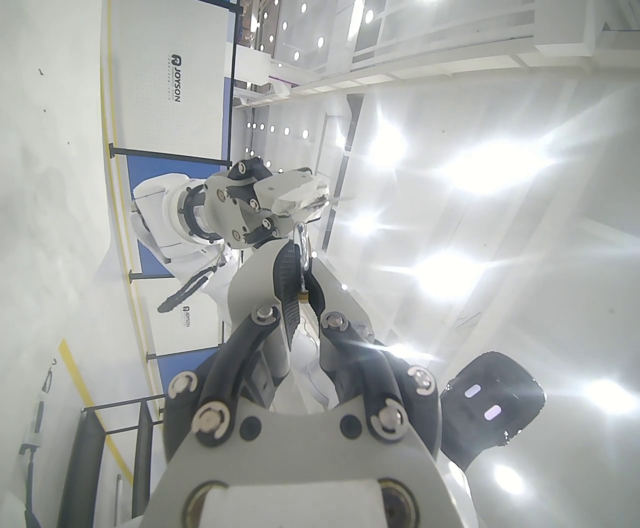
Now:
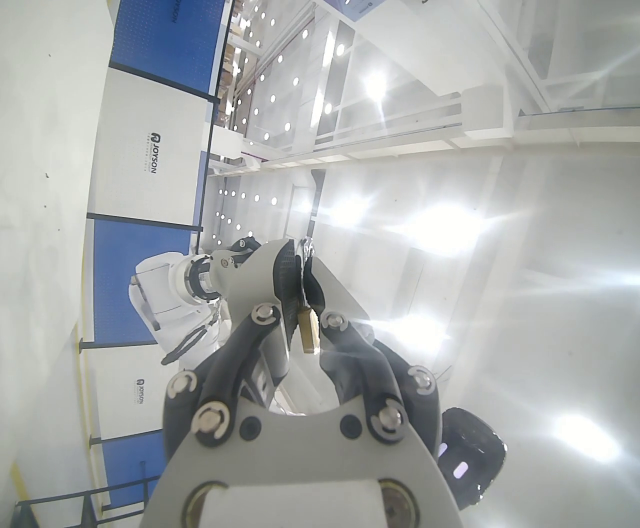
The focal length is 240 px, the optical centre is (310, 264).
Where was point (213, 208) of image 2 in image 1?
[242, 144]
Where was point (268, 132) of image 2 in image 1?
[298, 51]
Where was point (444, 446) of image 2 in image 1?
[477, 388]
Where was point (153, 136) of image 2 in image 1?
[173, 58]
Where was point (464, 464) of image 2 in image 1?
[497, 407]
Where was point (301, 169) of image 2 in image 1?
[335, 95]
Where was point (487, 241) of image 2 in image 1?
[545, 183]
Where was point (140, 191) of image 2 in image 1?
[166, 123]
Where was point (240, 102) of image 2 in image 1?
[266, 15]
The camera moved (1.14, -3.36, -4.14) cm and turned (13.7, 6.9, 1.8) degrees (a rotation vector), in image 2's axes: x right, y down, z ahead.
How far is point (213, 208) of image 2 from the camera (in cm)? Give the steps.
Same point in image 1: (242, 144)
Lens distortion: small
With the camera's turn undone = (242, 144) rotated by (-13.7, -6.9, -1.8) degrees = (214, 208)
Parallax in x = 214 - 213 = 1 px, too small to triangulate
Estimated depth ≈ 739.0 cm
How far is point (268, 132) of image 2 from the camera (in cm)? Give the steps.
Same point in image 1: (298, 51)
Lens distortion: too large to triangulate
Estimated depth ≈ 610.8 cm
